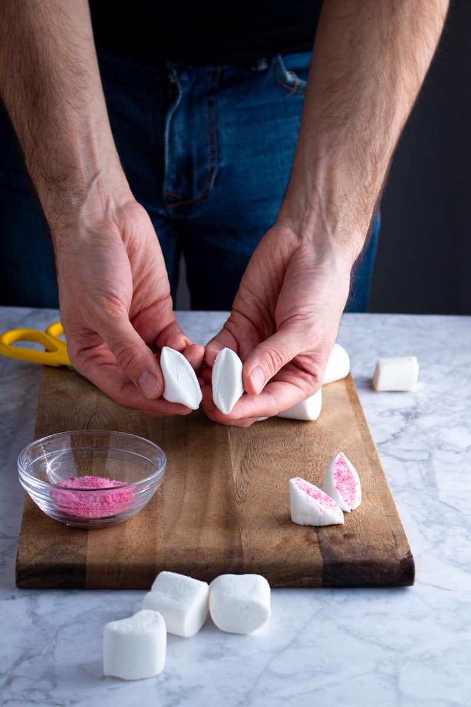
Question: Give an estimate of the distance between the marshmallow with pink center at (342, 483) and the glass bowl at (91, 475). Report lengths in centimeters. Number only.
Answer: 18.0

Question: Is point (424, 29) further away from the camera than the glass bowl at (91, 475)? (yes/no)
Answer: Yes

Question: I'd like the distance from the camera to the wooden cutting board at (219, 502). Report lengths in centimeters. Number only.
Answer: 81.7

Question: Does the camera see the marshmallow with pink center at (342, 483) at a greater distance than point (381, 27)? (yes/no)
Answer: No

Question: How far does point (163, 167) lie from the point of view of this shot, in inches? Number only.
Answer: 47.4

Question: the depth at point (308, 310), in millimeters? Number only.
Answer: 909

